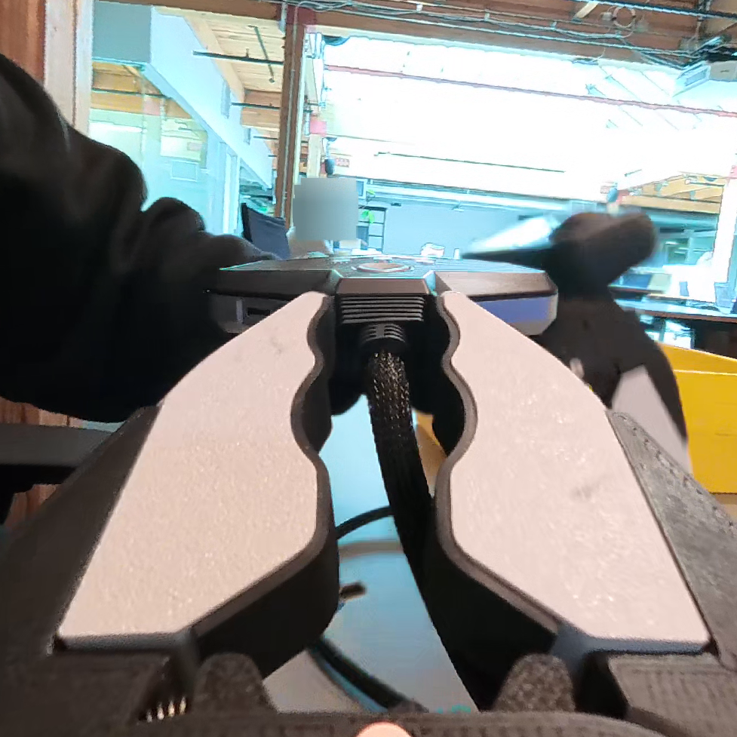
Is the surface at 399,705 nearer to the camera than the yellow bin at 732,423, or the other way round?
the surface at 399,705
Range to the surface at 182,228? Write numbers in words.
forty centimetres
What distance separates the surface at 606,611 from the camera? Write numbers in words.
seven centimetres
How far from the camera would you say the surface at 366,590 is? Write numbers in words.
thirty-one centimetres
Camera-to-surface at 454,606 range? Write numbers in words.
eight centimetres
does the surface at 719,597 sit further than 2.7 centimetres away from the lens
yes
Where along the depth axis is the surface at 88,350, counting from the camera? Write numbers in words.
thirty-eight centimetres
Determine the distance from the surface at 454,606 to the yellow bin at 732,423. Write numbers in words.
forty-nine centimetres
